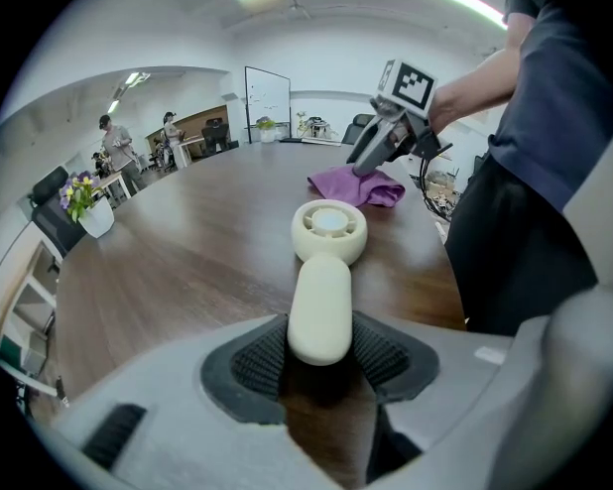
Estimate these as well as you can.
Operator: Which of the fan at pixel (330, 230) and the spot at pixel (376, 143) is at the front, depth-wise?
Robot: the fan at pixel (330, 230)
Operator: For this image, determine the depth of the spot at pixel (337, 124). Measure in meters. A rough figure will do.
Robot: roughly 2.50 meters
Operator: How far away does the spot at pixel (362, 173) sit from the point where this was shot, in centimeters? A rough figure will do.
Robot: roughly 23 centimeters
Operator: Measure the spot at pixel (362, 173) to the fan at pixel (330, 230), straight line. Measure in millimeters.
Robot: roughly 175 millimeters
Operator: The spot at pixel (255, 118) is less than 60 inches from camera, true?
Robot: no
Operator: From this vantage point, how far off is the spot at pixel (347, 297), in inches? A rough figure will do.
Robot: roughly 4 inches
